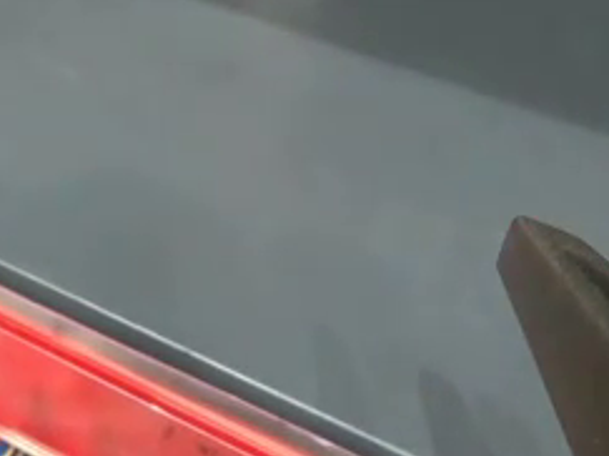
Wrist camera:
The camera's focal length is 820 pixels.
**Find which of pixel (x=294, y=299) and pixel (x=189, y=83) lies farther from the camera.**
Pixel (x=189, y=83).

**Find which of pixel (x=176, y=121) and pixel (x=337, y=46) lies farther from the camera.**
Pixel (x=337, y=46).

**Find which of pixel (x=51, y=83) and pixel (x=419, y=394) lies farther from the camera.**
Pixel (x=51, y=83).

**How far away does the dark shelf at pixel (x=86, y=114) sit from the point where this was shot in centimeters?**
Roughly 26.9 centimeters.

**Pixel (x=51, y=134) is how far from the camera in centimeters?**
Roughly 26.1 centimeters.

